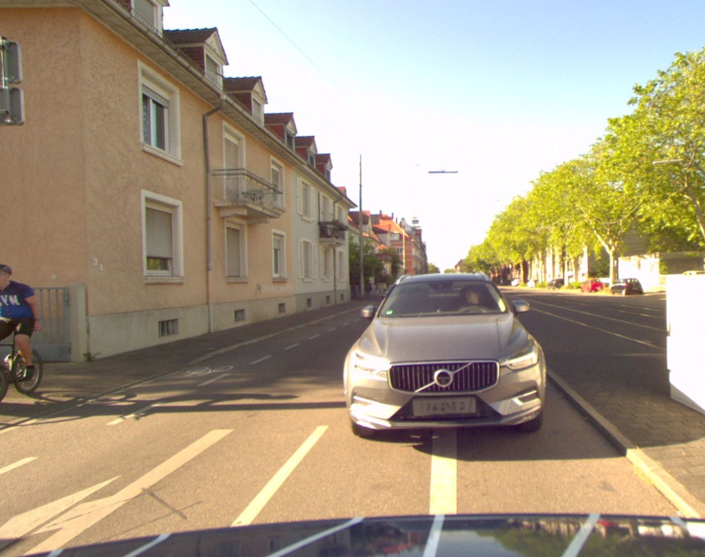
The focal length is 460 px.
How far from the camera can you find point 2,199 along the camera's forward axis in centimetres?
1081

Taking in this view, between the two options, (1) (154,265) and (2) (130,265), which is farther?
(1) (154,265)

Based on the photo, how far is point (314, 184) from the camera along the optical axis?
87.9ft

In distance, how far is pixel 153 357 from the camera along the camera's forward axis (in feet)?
37.8

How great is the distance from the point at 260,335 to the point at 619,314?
13230mm

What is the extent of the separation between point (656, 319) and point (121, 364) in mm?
15324

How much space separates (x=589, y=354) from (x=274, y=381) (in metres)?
5.97

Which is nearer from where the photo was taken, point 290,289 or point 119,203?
point 119,203

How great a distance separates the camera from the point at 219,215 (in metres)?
16.0

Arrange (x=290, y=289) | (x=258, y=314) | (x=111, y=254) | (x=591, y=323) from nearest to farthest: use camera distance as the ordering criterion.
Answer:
(x=111, y=254)
(x=591, y=323)
(x=258, y=314)
(x=290, y=289)

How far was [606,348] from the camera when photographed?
29.1 ft

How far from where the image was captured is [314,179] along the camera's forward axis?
2594 centimetres

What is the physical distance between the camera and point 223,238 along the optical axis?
53.0ft

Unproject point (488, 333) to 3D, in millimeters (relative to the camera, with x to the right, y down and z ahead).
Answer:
(1469, 590, 4688)

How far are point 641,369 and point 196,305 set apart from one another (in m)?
12.0

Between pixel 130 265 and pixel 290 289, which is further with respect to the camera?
pixel 290 289

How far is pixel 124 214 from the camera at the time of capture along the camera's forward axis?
11719 mm

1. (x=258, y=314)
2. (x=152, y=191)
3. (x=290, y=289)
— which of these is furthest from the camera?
(x=290, y=289)

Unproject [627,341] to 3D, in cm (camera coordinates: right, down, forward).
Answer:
(643, 148, 962)

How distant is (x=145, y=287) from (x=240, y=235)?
5.96 m

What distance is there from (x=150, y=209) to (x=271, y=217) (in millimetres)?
5218

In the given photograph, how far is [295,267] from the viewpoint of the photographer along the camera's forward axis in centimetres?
2327

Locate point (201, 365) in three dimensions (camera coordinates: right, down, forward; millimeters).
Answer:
(-3091, 1873, 10653)
